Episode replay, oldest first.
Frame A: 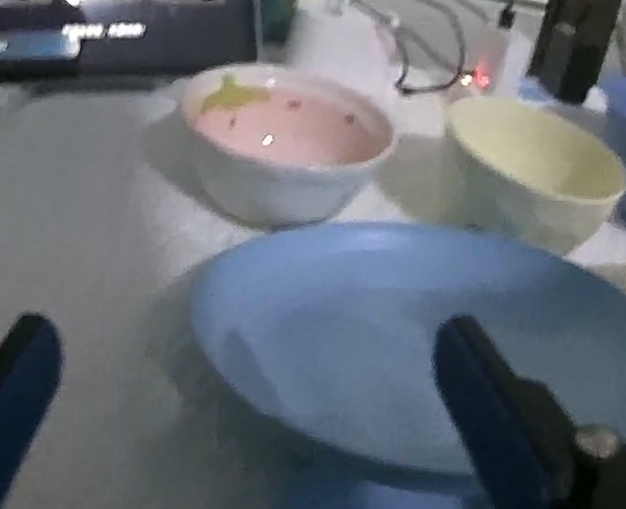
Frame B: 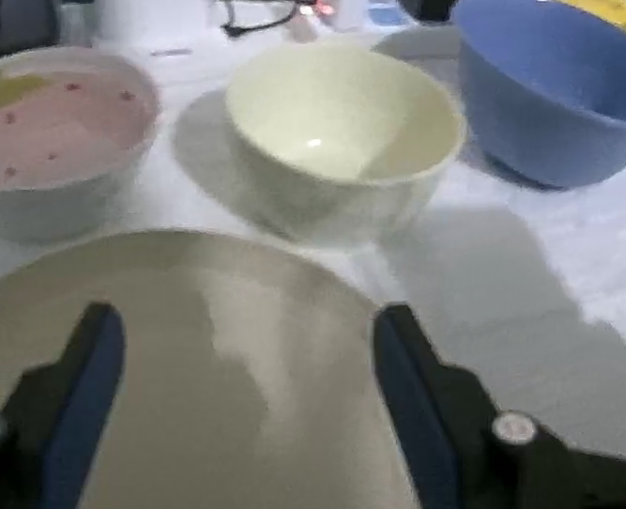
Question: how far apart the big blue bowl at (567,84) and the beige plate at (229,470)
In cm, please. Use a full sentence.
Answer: Measured point to point, the big blue bowl at (567,84) and the beige plate at (229,470) are 36.3 centimeters apart.

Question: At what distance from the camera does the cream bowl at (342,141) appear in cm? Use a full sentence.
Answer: In camera coordinates, the cream bowl at (342,141) has a depth of 34.2 centimeters.

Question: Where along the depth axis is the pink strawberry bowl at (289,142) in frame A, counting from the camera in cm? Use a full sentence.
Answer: Looking through the camera, the pink strawberry bowl at (289,142) in frame A is about 36.3 centimeters away.

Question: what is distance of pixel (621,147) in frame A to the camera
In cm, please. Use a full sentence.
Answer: In camera coordinates, pixel (621,147) in frame A has a depth of 36.3 centimeters.

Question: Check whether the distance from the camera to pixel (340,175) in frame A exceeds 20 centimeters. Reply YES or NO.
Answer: YES

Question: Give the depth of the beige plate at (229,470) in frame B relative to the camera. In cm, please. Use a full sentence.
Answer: The distance between the camera and the beige plate at (229,470) in frame B comes out to 20.4 centimeters.

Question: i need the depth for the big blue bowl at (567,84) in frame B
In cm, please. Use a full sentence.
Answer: The camera sees the big blue bowl at (567,84) in frame B at a depth of 39.9 centimeters.

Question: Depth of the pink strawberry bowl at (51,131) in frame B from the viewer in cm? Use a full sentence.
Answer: The pink strawberry bowl at (51,131) in frame B is at a depth of 30.3 centimeters.

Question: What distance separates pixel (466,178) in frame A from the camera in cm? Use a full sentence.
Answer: Along the camera's viewing axis, pixel (466,178) in frame A is 30.2 centimeters out.

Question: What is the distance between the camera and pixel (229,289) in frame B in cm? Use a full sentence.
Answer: Along the camera's viewing axis, pixel (229,289) in frame B is 23.9 centimeters out.

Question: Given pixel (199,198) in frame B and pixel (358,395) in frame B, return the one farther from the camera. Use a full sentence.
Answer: For pixel (199,198) in frame B versus pixel (358,395) in frame B, the deeper object is pixel (199,198) in frame B.

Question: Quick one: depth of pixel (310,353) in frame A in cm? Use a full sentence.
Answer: The distance from the camera to pixel (310,353) in frame A is 23.8 centimeters.

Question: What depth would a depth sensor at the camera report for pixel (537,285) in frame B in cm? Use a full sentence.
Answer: Pixel (537,285) in frame B sits 30.2 centimeters from the camera.

